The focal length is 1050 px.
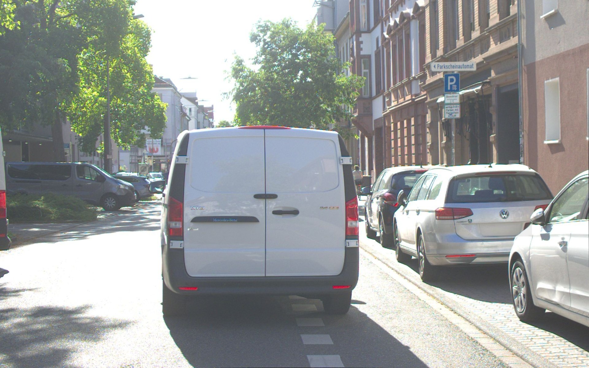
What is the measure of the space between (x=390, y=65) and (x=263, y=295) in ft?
145

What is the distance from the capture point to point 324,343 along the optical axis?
906cm

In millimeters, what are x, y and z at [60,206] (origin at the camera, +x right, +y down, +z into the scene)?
(-7190, 819, 32608)

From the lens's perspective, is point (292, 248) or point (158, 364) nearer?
point (158, 364)

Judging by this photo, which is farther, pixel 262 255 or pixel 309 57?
pixel 309 57

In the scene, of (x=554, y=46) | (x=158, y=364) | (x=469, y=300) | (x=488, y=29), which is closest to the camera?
(x=158, y=364)

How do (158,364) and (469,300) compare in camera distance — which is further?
(469,300)

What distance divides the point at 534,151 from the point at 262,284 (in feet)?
55.6

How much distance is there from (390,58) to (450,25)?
50.7 feet

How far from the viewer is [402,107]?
153 ft

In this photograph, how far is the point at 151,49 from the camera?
4991 centimetres

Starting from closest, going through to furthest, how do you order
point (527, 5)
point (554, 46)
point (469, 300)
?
point (469, 300) → point (554, 46) → point (527, 5)

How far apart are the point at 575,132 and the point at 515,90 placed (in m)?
5.76

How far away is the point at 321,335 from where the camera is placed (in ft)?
31.3

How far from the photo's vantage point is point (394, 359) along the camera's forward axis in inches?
333

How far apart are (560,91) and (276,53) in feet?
71.3

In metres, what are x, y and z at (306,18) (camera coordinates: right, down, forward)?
(0.61, -7.00, 45.84)

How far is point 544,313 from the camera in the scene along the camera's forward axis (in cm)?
971

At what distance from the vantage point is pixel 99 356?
27.3 feet

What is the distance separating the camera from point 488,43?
101ft

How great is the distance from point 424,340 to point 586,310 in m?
1.59

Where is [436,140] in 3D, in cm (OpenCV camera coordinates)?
(559, -155, 4101)

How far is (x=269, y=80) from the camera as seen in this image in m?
44.4
